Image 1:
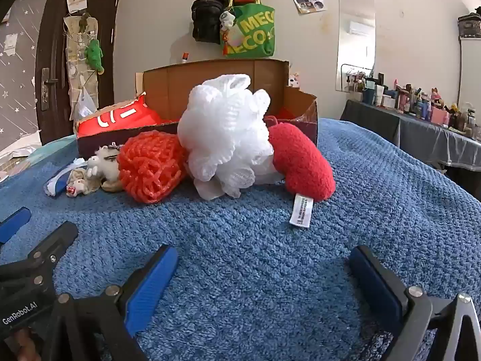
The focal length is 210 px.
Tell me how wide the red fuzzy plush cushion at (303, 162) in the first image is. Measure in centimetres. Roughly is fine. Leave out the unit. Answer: 4
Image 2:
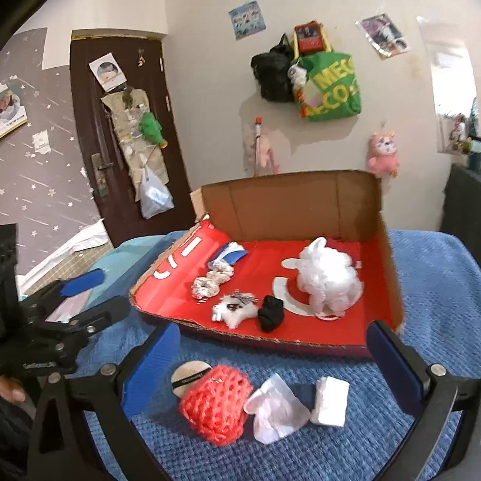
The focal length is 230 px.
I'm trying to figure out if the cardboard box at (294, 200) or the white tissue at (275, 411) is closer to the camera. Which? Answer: white tissue
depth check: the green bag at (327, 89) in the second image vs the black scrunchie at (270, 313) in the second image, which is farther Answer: green bag
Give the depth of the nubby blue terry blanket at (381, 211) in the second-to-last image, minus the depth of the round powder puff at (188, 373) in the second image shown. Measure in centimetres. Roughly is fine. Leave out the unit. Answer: -8
